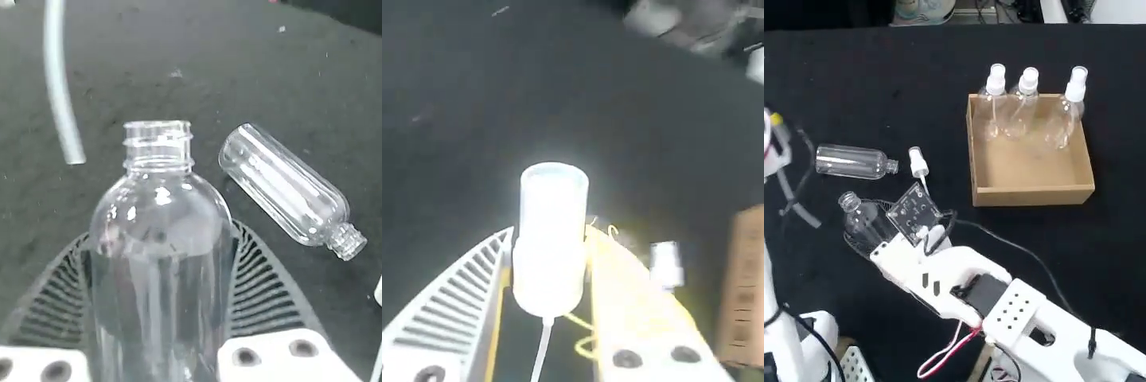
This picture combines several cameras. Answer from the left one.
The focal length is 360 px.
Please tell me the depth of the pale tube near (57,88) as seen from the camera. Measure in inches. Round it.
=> The pale tube near (57,88) sits about 15 in away.
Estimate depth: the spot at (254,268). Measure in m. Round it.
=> I'd estimate 0.12 m.
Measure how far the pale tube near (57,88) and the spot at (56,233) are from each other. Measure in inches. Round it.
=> Roughly 7 in.
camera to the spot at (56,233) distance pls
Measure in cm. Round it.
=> Depth: 26 cm.
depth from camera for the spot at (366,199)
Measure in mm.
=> That's 265 mm.
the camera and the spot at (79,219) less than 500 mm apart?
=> yes
